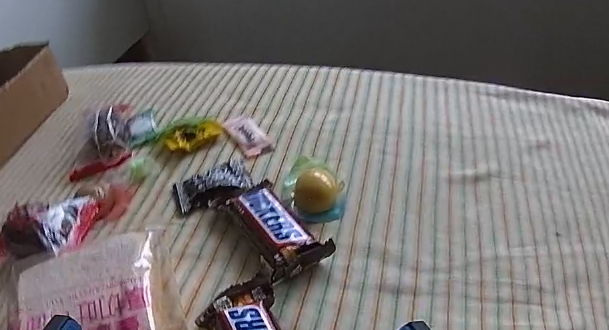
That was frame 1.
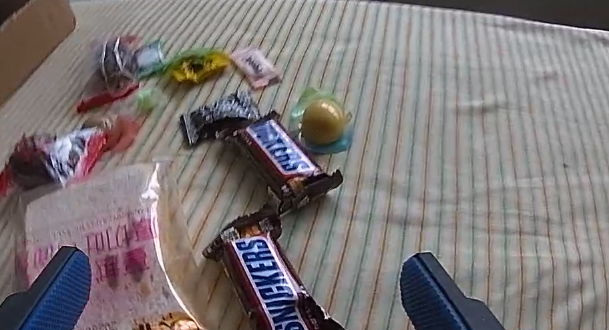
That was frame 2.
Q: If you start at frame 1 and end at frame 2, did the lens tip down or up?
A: Down.
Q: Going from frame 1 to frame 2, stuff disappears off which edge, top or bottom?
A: Top.
